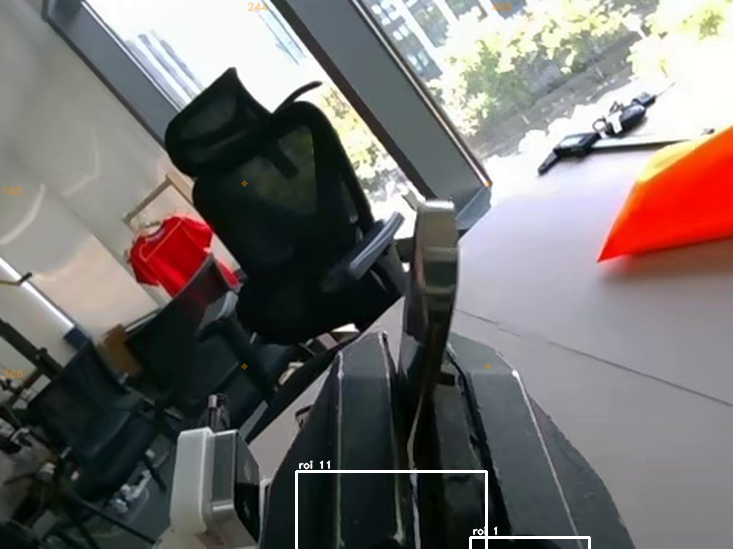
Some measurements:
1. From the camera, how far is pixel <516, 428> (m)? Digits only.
0.069
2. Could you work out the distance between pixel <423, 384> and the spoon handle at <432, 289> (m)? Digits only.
0.013
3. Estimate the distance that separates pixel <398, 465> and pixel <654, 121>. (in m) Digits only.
0.725
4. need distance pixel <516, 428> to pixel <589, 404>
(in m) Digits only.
0.372
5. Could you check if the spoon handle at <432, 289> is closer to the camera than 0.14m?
Yes.
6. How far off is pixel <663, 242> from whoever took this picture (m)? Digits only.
0.480
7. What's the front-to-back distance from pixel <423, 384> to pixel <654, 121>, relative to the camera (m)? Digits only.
0.618
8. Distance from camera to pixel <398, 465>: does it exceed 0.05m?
Yes.
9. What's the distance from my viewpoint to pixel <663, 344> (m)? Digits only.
0.409
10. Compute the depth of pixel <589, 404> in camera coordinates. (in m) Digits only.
0.410
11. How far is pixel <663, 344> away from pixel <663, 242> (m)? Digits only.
0.106
